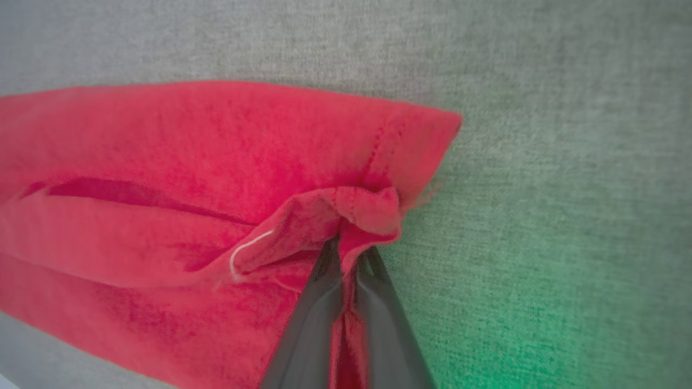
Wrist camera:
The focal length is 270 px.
Is the surface at (233, 155) or the surface at (314, 288) the nearer one? Answer: That would be the surface at (314, 288).
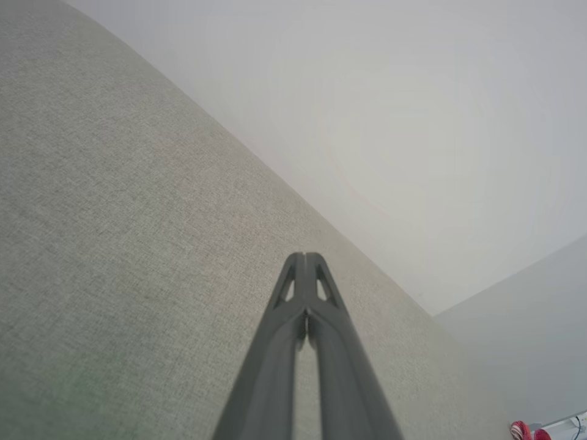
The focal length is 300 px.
Is the surface at (7, 151) or the surface at (403, 196) the nearer one? Answer: That would be the surface at (7, 151).
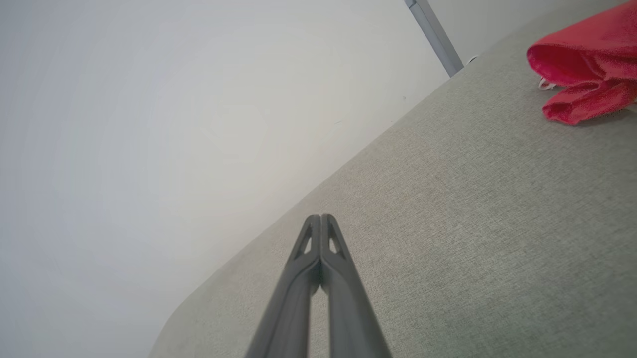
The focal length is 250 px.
Is the surface at (363, 227) or the surface at (535, 170) the nearer one? Answer: That would be the surface at (535, 170).
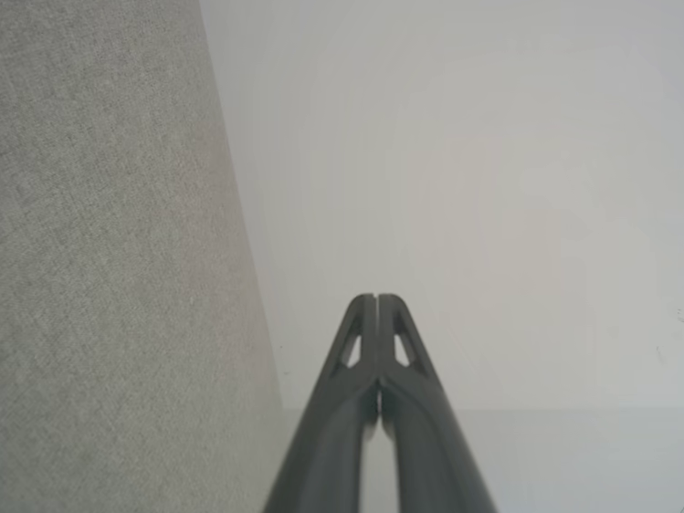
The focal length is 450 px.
Is the surface at (42, 291) or the surface at (119, 229) the nearer one? Answer: That would be the surface at (42, 291).
